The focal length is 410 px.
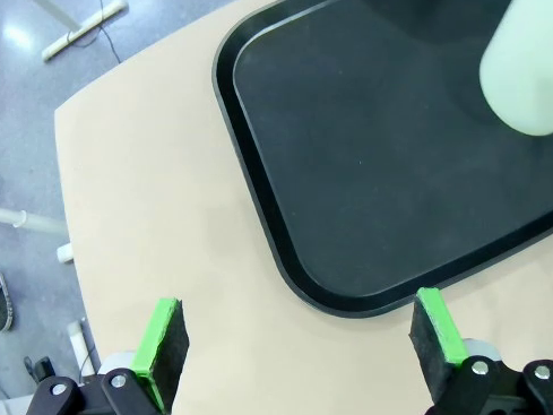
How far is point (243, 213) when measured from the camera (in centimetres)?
31.3

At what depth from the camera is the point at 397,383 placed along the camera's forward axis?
26.1 centimetres

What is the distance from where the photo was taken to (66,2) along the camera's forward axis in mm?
1723

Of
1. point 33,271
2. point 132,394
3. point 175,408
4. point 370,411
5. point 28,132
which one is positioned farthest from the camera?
point 28,132

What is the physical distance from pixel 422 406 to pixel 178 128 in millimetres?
294

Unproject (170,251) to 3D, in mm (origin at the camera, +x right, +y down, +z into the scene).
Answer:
(-86, 36, 324)

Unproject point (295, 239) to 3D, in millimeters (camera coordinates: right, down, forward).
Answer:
(14, 23, 295)

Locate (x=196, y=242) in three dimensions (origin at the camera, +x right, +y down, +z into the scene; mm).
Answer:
(-64, 28, 320)

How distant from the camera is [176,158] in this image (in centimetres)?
33.8

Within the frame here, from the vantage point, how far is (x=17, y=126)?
5.437 ft

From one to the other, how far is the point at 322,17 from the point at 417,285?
0.757ft

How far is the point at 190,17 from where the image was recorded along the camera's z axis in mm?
1459

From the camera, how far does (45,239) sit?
1474 mm

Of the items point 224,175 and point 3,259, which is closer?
point 224,175

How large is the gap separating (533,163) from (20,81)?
216.0 centimetres

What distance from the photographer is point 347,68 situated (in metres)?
0.308

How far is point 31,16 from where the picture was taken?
181.2 cm

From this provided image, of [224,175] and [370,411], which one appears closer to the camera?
[370,411]

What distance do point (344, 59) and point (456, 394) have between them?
0.918 feet

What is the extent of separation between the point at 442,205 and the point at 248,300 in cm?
15.7

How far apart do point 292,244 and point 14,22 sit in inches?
97.00

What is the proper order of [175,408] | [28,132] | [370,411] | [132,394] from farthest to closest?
[28,132]
[175,408]
[370,411]
[132,394]

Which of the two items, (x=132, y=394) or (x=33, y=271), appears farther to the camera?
(x=33, y=271)
